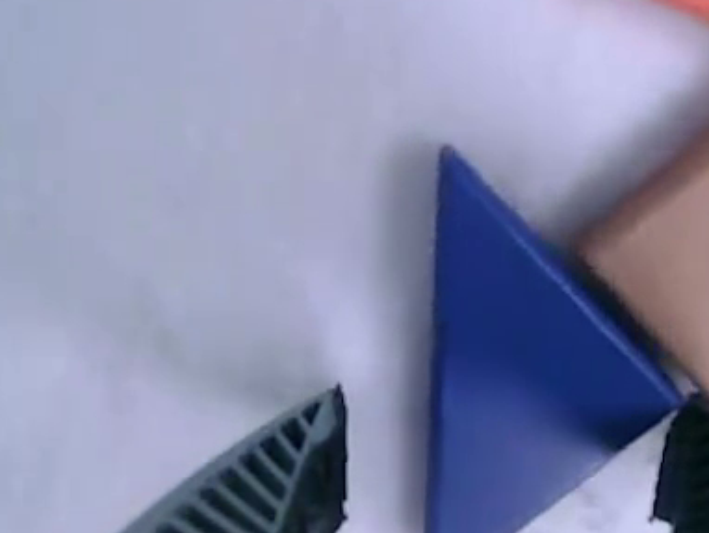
Q: depth from camera for pixel (251, 400)
Use mm. Reply in plain English.
A: In camera coordinates, pixel (251, 400) has a depth of 126 millimetres.
Q: need distance pixel (121, 346) to pixel (258, 117)
Use mm. Reply in plain English.
A: Taking depth into account, pixel (121, 346) and pixel (258, 117) are 40 millimetres apart.
Q: How far would I have to move to get from pixel (251, 400) to pixel (695, 331) in a straight line (mm)? Reply in plain English.
A: Measured point to point, pixel (251, 400) and pixel (695, 331) are 63 millimetres apart.
Q: Check whether the distance from the camera to pixel (258, 117) exceeds 49 millimetres. (Y/N)
A: Y
Q: I want to know how far pixel (695, 331) is from the camera. Use mm. Reply in plain English.
A: In this image, the depth of pixel (695, 331) is roughly 110 millimetres.
Q: So how far is pixel (86, 162) from pixel (359, 101) (mm)? Reply in plain English.
A: Pixel (359, 101) lies at a distance from pixel (86, 162) of about 38 millimetres.
Q: Where along the depth axis is pixel (86, 162), counting from the camera (mm)? Reply in plain English.
A: The depth of pixel (86, 162) is 115 millimetres.
